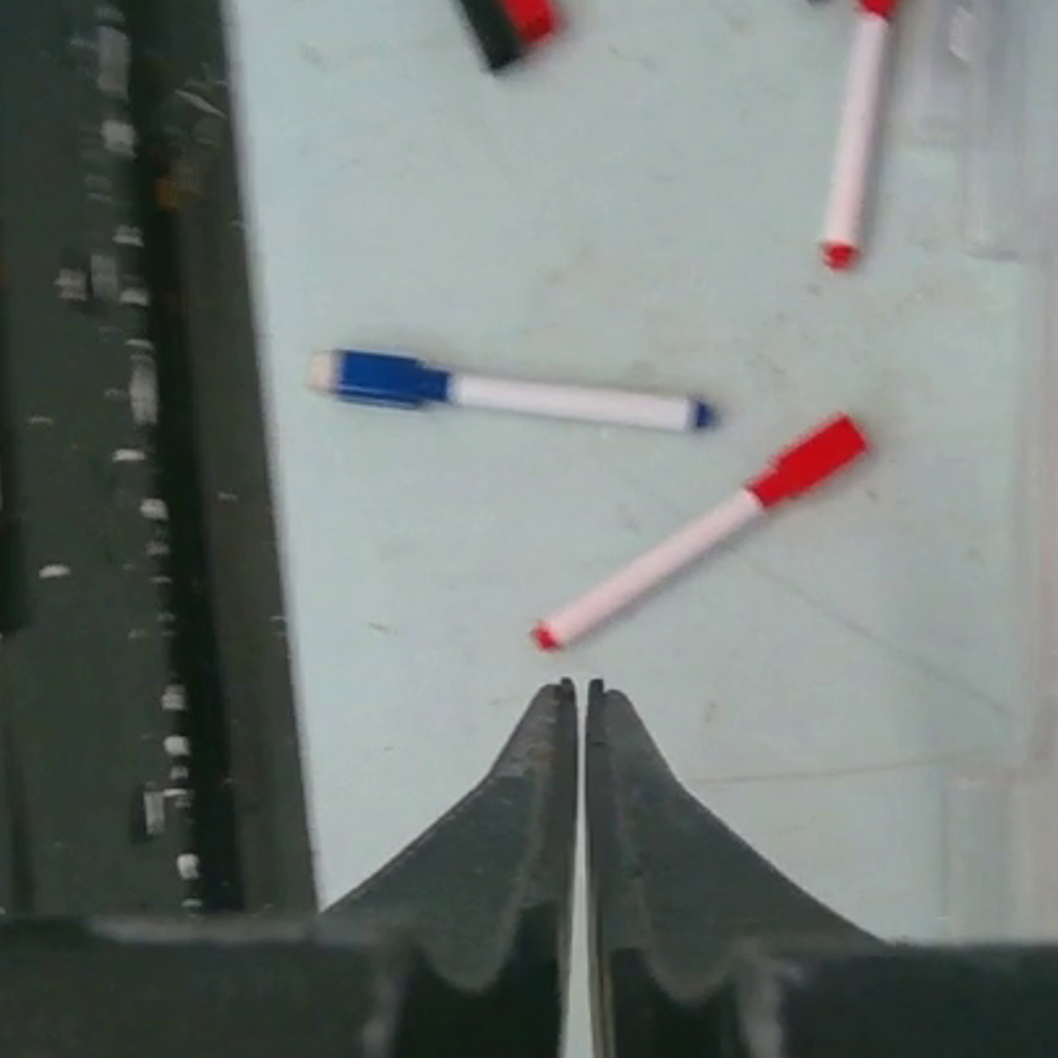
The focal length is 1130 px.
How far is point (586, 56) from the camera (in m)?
0.33
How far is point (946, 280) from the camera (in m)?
0.32
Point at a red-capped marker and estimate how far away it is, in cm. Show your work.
Location: (832, 448)
Edge pixels: (543, 648), (858, 428)
Apparent size = sqrt((858 - 543)**2 + (648 - 428)**2) = 384 px
Real size ~ 10.4 cm
Distance = focal length * real size / apparent size = 1130 * 10.4 / 384 = 30.6 cm
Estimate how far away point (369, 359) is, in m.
0.31
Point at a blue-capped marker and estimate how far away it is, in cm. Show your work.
Location: (372, 377)
Edge pixels: (312, 372), (717, 417)
Apparent size = sqrt((717 - 312)**2 + (417 - 372)**2) = 407 px
Real size ~ 11.4 cm
Distance = focal length * real size / apparent size = 1130 * 11.4 / 407 = 31.7 cm
